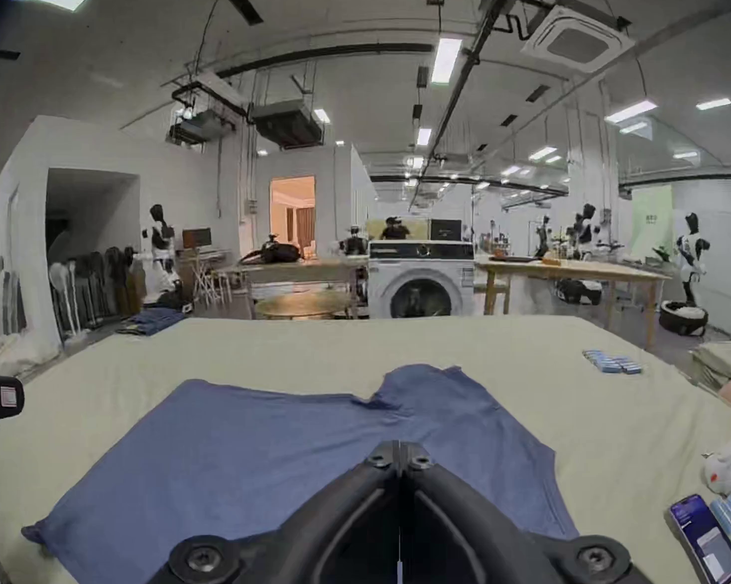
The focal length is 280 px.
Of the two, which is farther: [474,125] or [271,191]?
[474,125]

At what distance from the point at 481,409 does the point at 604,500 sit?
0.800ft

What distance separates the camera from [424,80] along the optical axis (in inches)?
240.46

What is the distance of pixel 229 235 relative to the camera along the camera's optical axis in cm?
582.8

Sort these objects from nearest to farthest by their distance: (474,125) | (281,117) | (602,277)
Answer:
1. (602,277)
2. (281,117)
3. (474,125)

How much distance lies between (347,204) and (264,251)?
4.856 meters

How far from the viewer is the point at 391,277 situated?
152.3cm

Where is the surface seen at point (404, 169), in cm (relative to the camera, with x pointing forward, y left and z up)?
(845.4, -115.5, 392.2)

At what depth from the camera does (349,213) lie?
6338 mm

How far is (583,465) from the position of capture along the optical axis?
0.847 ft

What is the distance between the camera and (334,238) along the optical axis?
21.133 ft

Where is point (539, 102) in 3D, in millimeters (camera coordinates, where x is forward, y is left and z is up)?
(6008, -4784, 5734)

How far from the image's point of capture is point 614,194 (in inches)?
179.05

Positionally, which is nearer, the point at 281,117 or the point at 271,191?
the point at 281,117

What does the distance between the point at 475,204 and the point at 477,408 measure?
27.841 feet

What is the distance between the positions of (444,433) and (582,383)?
1.221 ft

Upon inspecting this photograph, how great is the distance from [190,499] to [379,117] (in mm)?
9352

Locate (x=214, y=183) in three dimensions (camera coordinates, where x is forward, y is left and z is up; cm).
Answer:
(562.9, 343.7, 249.7)

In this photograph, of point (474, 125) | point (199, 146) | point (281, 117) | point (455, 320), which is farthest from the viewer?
point (474, 125)

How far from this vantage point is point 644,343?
1.873 metres

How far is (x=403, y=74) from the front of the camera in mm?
5890

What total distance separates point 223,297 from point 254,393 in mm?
4450
